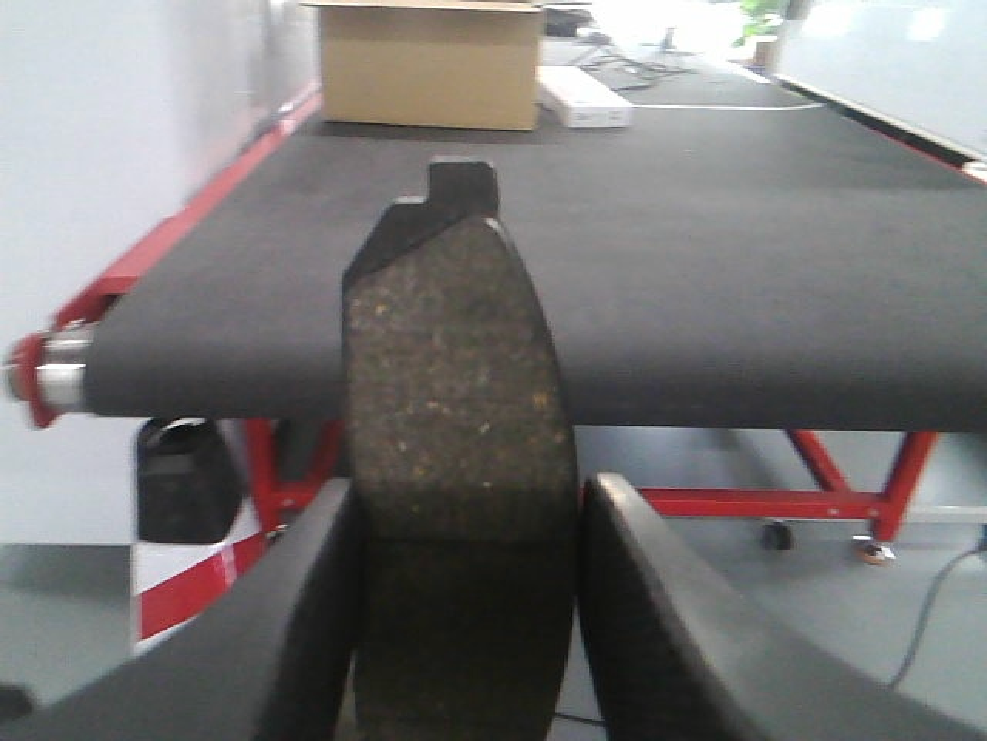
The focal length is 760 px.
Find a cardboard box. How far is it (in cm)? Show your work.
Position in the image: (429, 64)
Endpoints: (321, 65), (538, 65)
Span in pixels = 538 − 321 = 217 px
True span ≈ 43.8 cm
Depth = focal length × true span / span in pixels = 760 × 43.8 / 217 = 153.4 cm
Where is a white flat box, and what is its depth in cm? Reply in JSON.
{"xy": [585, 96], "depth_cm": 170.5}
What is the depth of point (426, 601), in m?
0.118
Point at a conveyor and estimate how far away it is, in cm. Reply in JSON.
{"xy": [694, 249], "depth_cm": 98.1}
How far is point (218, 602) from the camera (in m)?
0.084
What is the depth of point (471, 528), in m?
0.117
